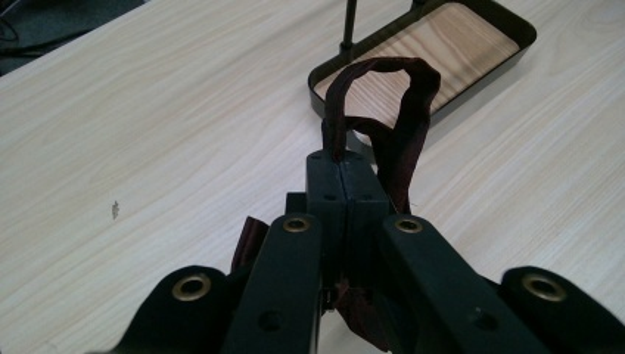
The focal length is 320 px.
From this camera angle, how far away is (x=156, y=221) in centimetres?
26.4

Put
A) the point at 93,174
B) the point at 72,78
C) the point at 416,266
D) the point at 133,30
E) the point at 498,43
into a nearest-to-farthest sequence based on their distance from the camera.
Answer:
the point at 416,266 → the point at 93,174 → the point at 498,43 → the point at 72,78 → the point at 133,30

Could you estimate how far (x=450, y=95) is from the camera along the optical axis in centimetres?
28.8

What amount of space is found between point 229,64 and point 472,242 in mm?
280

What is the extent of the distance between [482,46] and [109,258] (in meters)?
0.383

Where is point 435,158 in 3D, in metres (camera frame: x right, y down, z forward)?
(0.105, -0.016, 0.274)

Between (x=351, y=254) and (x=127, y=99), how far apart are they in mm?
316

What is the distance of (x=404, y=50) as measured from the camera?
0.311 m

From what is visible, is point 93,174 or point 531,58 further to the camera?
point 531,58

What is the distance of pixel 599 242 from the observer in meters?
0.239

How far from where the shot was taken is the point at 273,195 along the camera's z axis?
268mm

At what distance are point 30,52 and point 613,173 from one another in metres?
1.734

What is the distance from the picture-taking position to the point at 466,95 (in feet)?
0.902

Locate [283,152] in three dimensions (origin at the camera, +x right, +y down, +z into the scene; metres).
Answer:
(-0.026, -0.022, 0.284)

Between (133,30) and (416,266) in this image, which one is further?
(133,30)

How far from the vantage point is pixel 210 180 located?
0.907 ft

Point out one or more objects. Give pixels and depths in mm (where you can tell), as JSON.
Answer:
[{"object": "tray", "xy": [431, 47], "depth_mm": 311}, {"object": "strap", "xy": [401, 111]}]

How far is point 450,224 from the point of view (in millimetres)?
250
